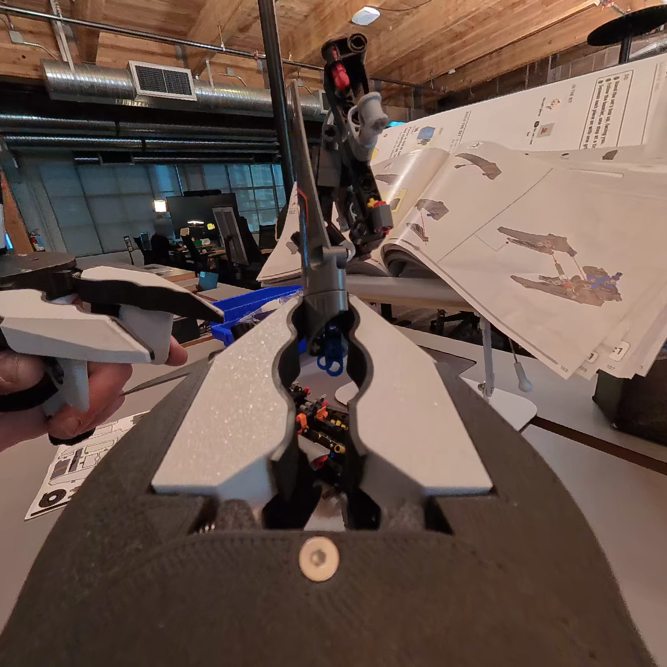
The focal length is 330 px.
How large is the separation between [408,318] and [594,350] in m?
2.713

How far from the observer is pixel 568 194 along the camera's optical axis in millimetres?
320

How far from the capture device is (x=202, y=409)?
0.078 meters

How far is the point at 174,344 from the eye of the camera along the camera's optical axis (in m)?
0.219

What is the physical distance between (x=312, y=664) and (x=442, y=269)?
279 millimetres

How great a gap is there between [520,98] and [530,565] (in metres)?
0.522

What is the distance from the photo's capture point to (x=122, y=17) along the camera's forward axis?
3.596 meters

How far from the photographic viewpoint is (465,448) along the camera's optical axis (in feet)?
0.235

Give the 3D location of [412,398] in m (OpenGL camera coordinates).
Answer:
(0.020, -0.016, -0.084)

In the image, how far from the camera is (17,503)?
344 millimetres

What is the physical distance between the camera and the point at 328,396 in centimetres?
49.5

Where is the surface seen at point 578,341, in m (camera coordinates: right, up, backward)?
(0.186, -0.006, -0.257)

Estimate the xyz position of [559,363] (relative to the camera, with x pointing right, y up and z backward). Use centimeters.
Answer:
(16.8, -2.3, -25.2)

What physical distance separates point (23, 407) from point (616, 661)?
22.8cm

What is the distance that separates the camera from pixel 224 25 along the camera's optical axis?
359.2cm

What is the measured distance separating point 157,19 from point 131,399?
5.219 m

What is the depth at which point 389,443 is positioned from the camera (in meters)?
0.072
